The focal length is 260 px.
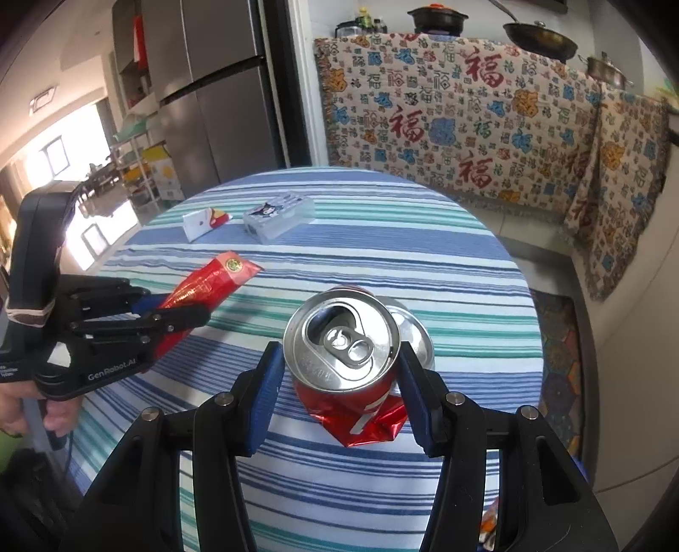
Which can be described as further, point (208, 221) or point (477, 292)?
point (208, 221)

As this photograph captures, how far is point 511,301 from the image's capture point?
0.225 metres

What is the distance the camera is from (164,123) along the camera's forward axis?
3.413 feet

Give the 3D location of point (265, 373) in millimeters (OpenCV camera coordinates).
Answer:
(-27, 35, 92)

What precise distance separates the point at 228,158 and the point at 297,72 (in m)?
0.555

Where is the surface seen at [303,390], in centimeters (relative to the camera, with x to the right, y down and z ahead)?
(-1.5, 4.8, 10.9)

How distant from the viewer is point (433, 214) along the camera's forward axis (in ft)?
1.147

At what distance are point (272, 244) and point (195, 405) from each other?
213mm

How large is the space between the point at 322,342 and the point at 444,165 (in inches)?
33.16

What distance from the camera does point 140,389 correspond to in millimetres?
183

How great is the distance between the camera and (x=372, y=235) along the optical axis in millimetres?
322

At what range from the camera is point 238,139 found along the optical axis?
95.5 centimetres

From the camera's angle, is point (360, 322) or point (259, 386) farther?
point (360, 322)

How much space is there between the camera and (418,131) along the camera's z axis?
0.713m

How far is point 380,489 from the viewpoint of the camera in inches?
4.99

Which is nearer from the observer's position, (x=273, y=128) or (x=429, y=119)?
(x=429, y=119)

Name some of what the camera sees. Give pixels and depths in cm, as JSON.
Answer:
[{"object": "fridge", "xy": [212, 98], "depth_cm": 83.4}, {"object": "crushed red cola can", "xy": [344, 340], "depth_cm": 11.2}]

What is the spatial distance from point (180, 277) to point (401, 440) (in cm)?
30.7
